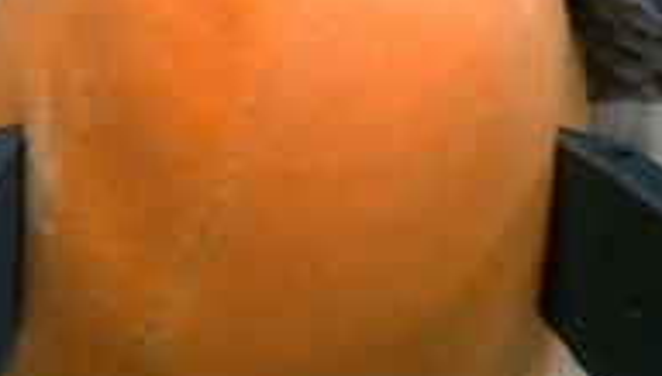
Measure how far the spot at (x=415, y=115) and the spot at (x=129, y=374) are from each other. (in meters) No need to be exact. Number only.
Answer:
0.04
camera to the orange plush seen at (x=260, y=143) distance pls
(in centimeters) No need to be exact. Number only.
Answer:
8
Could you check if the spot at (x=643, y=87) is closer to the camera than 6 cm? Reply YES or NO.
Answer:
NO.
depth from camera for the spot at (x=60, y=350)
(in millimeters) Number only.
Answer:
81
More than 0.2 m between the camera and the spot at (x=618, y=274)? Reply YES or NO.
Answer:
NO.
